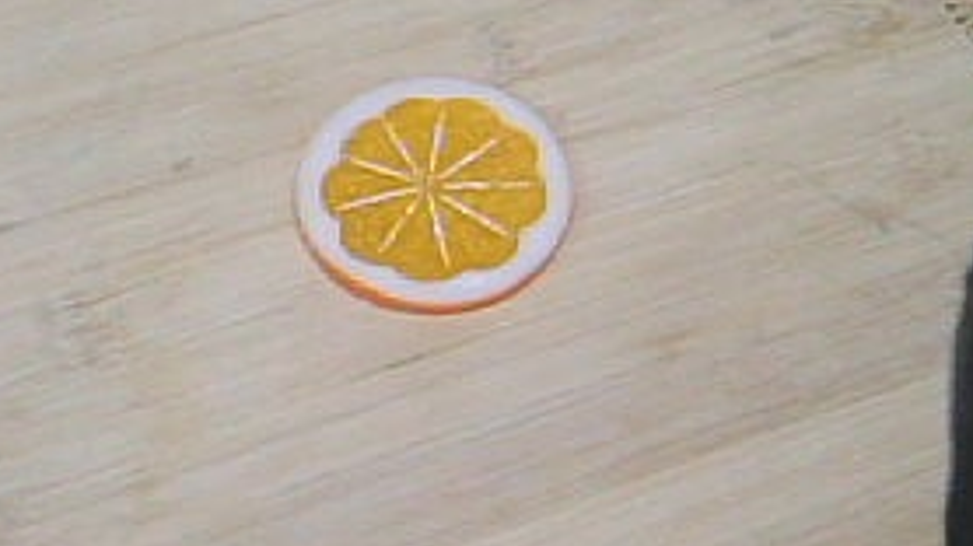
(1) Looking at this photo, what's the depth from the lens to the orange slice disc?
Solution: In this image, the depth of the orange slice disc is roughly 13.9 inches.
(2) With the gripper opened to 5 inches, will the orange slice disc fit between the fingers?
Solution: yes
